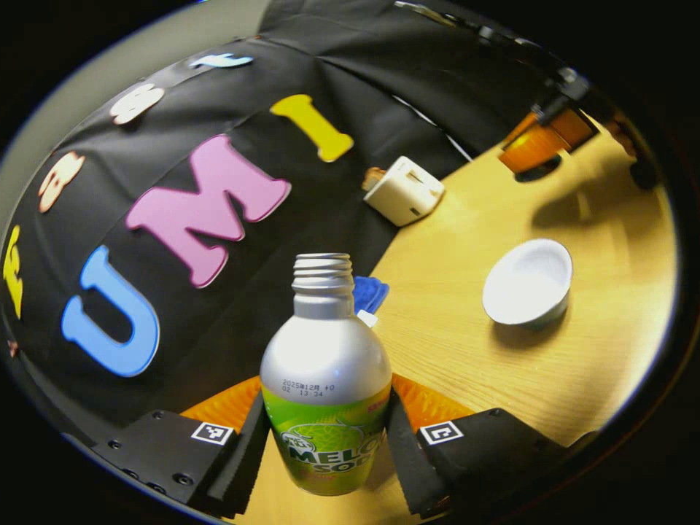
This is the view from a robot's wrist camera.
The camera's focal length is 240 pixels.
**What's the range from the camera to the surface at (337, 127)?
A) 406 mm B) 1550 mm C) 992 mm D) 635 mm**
D)

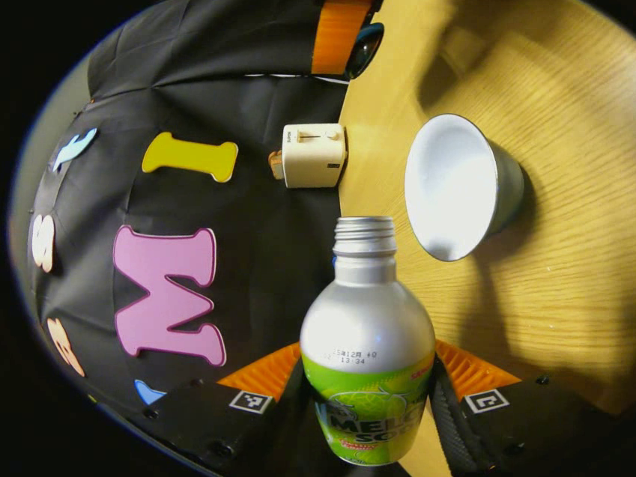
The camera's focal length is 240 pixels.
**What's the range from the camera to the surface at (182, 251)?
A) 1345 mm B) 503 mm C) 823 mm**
B)

